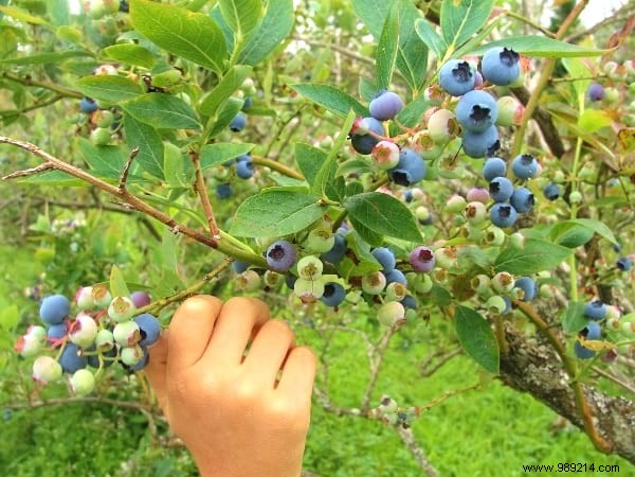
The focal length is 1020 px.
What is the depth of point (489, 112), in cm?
36.6
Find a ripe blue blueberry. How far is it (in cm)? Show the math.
Pixel: (476, 110)
Endpoints: (458, 121), (495, 100)
Apparent size = sqrt((495 - 458)^2 + (121 - 100)^2) = 43 px
True size ≈ 1.5 cm
Distance = focal length * true size / apparent size = 1020 * 1.5 / 43 = 35.6 cm
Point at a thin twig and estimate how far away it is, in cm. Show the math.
Pixel: (127, 169)
Endpoints: (120, 190), (135, 146)
Apparent size = sqrt((135 - 120)^2 + (190 - 146)^2) = 46 px
True size ≈ 1.7 cm
Distance = focal length * true size / apparent size = 1020 * 1.7 / 46 = 37.7 cm
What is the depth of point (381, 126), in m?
0.394
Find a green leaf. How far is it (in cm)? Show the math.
Pixel: (540, 47)
Endpoints: (471, 50), (606, 51)
Apparent size = sqrt((606 - 471)^2 + (51 - 50)^2) = 135 px
True size ≈ 5.0 cm
Distance = focal length * true size / apparent size = 1020 * 5.0 / 135 = 37.8 cm
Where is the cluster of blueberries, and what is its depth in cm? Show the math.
Pixel: (89, 336)
Endpoints: (20, 354), (157, 319)
Apparent size = sqrt((157 - 20)^2 + (354 - 319)^2) = 141 px
True size ≈ 5.9 cm
Distance = focal length * true size / apparent size = 1020 * 5.9 / 141 = 42.7 cm
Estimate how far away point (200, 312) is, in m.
0.451
